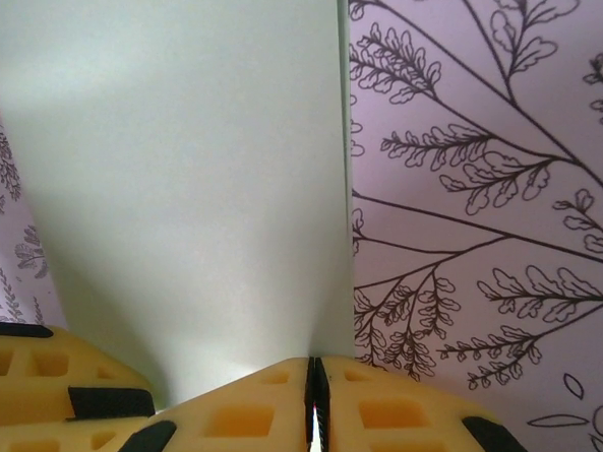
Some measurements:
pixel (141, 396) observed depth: 4.6 inches.
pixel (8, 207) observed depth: 5.6 inches.
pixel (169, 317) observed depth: 4.4 inches.
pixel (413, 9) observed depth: 2.4 inches.
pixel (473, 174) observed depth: 2.5 inches.
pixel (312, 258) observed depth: 3.3 inches.
